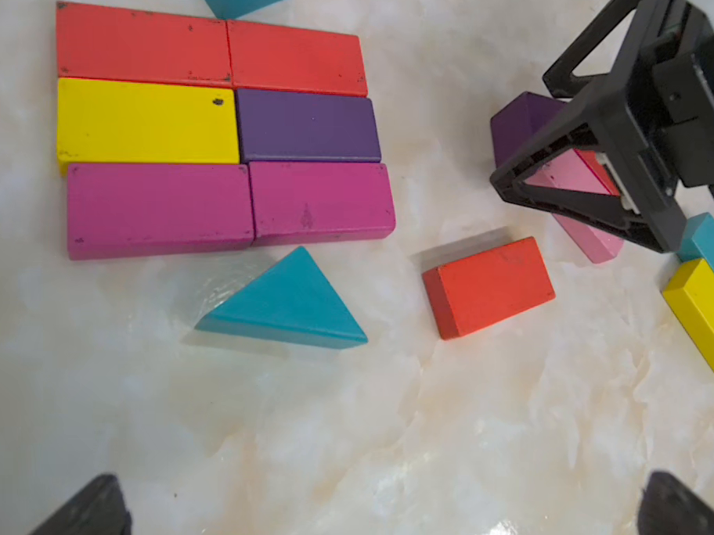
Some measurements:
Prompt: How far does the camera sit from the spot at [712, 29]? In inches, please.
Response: Approx. 6 inches

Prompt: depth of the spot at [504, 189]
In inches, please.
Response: Approx. 9 inches

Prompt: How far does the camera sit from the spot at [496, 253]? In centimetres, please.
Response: Approx. 24 centimetres

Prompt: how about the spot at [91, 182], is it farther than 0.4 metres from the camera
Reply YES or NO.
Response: NO

